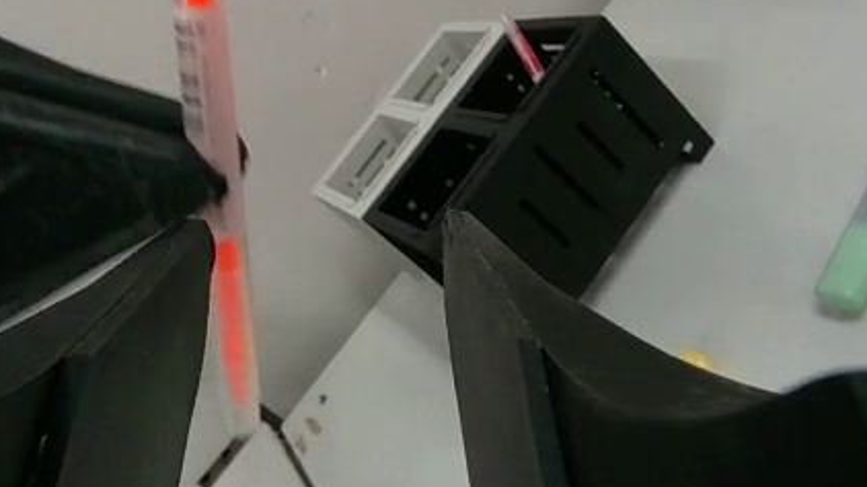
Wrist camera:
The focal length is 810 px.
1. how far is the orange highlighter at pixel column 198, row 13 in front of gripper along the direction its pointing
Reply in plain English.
Still 1.1 inches.
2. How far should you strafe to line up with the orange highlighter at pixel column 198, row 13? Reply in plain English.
0.9 inches left, roughly.
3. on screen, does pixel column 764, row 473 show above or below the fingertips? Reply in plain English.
Pixel column 764, row 473 appears below the fingertips in the image.
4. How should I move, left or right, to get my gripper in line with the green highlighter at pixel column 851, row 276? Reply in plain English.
Right!
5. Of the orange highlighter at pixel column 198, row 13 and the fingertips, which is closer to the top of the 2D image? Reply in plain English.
The orange highlighter at pixel column 198, row 13 is nearer the top of the 2D image than the fingertips.
